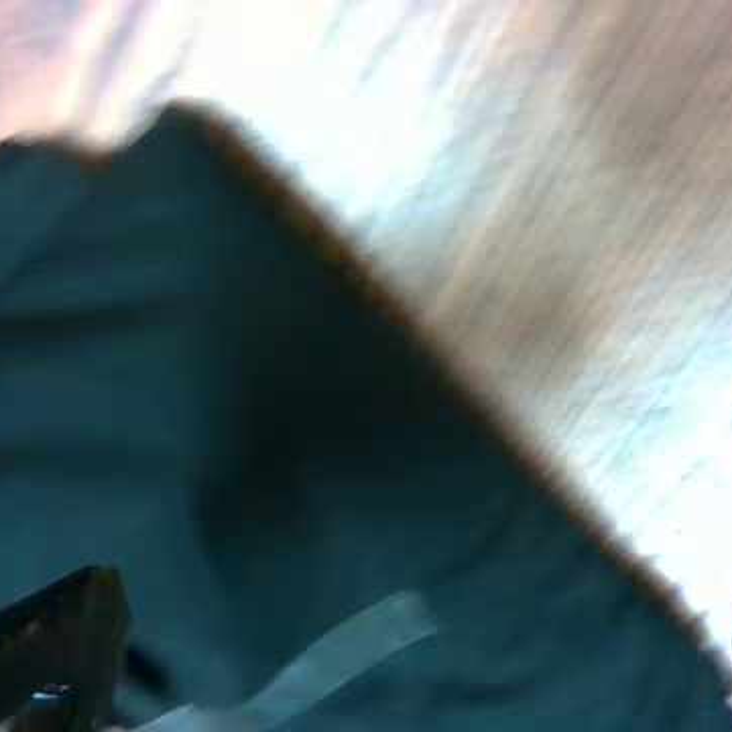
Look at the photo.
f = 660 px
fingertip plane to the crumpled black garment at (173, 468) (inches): 2.4
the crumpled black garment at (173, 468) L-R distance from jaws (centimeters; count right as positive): -6.2
